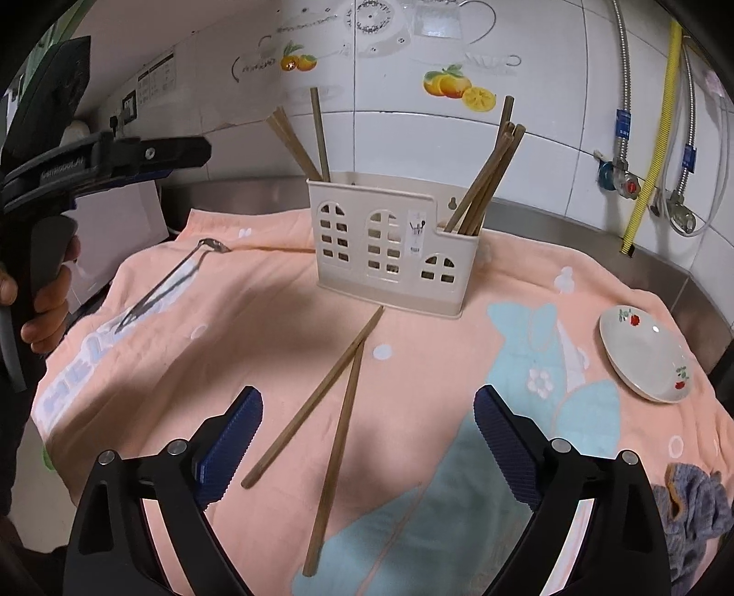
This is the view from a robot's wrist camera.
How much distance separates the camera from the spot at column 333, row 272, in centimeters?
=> The camera is 34.8 cm from the spot at column 333, row 272.
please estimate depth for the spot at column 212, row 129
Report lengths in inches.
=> Depth: 15.8 in.
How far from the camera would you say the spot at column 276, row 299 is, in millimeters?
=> Depth: 347 mm.
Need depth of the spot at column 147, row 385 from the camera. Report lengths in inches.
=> Estimated at 9.1 in.
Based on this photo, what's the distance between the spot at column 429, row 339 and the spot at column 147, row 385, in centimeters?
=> Estimated: 31.8 cm.
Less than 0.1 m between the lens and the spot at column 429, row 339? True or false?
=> false
